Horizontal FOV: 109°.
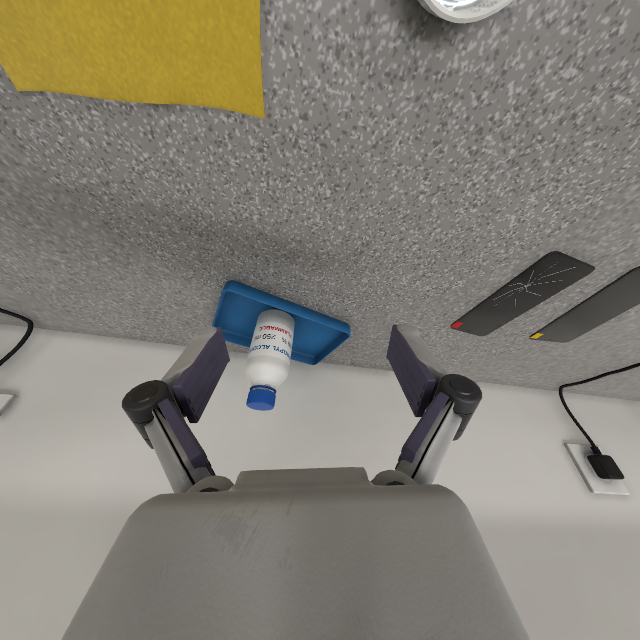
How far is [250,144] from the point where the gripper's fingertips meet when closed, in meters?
0.172

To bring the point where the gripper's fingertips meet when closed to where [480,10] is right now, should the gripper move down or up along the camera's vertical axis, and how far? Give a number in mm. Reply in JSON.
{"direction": "up", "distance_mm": 171}

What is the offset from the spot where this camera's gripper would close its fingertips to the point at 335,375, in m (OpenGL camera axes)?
(0.039, -0.103, -0.338)

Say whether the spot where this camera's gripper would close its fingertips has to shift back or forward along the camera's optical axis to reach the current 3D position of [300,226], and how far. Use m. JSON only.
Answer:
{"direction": "forward", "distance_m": 0.105}

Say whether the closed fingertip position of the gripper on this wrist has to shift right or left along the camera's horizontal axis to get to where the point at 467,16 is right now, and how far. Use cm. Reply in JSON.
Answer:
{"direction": "right", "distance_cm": 8.3}

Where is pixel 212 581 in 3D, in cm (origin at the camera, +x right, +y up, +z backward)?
(-1.7, -4.3, -3.7)

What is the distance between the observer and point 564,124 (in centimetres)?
17.0

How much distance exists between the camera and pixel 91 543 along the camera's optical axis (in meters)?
0.278

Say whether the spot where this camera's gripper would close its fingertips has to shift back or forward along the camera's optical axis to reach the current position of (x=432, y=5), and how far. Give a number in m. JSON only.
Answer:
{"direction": "back", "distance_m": 0.021}

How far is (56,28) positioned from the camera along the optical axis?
14.2cm

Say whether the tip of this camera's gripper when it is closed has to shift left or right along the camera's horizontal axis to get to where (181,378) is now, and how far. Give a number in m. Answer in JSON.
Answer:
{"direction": "left", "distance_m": 0.050}

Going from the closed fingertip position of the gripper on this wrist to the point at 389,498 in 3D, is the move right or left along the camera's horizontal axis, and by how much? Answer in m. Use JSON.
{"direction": "right", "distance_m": 0.021}

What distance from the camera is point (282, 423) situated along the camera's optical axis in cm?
39.9

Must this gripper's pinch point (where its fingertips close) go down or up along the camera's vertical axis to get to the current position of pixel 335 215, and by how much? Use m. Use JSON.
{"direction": "up", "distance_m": 0.119}

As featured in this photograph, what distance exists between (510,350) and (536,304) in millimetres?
137

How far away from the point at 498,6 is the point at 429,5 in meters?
0.034

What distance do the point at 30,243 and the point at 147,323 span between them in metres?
0.163

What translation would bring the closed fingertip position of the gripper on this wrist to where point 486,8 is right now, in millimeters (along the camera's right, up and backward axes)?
(91, 171, 20)

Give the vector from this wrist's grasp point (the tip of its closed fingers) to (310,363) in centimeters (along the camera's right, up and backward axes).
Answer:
(-1.2, -7.2, -30.8)

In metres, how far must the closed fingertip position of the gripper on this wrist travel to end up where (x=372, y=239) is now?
0.166
